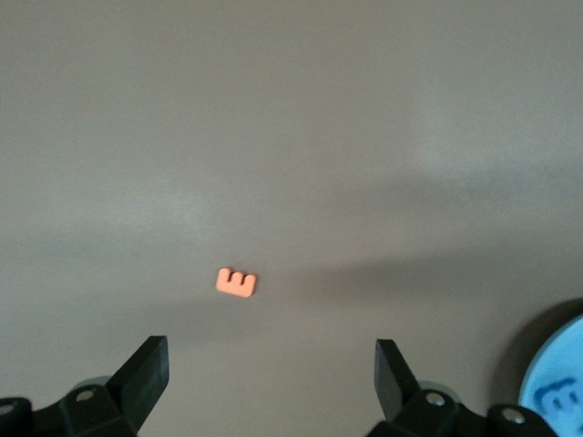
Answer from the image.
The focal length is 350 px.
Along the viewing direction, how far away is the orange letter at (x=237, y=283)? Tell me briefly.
From the lens, the orange letter at (x=237, y=283) is about 30.8 centimetres away.

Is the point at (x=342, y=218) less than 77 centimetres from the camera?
Yes

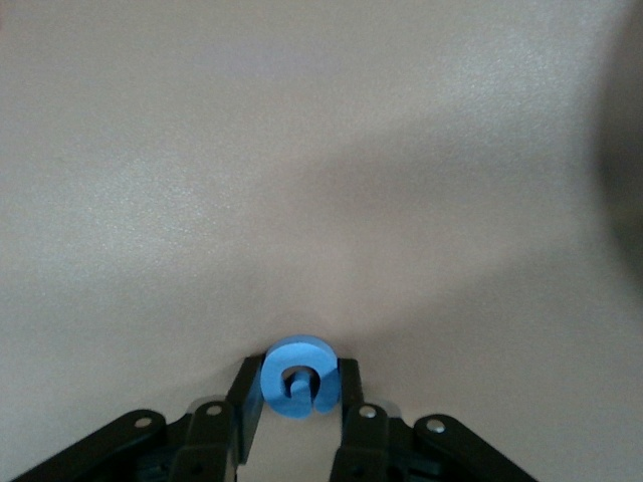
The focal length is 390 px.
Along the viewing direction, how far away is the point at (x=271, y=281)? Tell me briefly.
From the lens, the point at (x=271, y=281) is about 15.3 centimetres away.

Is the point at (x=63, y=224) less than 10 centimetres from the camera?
No

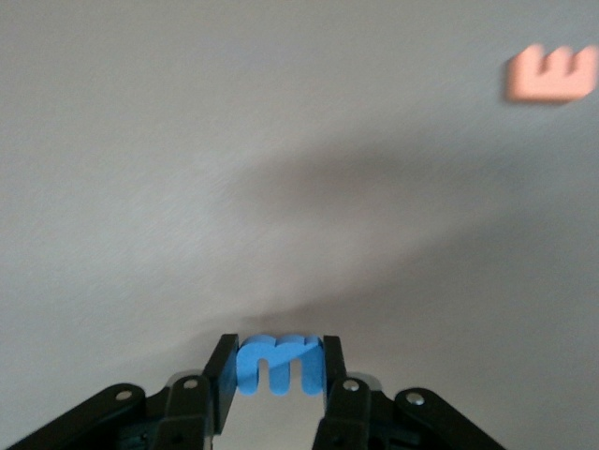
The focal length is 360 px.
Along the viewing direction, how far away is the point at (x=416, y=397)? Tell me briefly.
From the lens, the point at (x=416, y=397) is about 10.7 centimetres away.

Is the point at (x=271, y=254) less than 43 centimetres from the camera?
Yes

